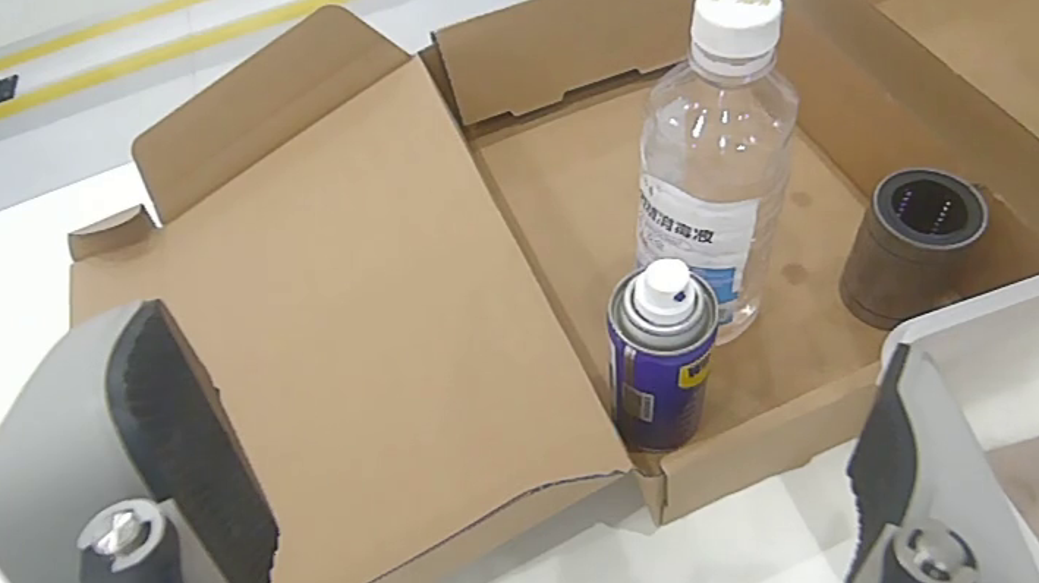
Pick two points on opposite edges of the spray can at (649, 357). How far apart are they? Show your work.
Physical size ≈ 3.9 cm
Edges: (610, 357), (710, 357)
Size in pixels = 710 - 610 = 100 px
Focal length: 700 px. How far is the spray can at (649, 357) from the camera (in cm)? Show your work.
Distance from the camera = focal length × physical size / size in pixels = 700 × 3.9 / 100 = 27.3 cm
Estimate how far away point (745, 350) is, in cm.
36.9
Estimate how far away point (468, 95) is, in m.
0.46
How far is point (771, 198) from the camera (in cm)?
28.7
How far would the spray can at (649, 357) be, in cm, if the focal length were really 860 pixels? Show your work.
Distance from the camera = focal length × physical size / size in pixels = 860 × 3.9 / 100 = 33.5 cm
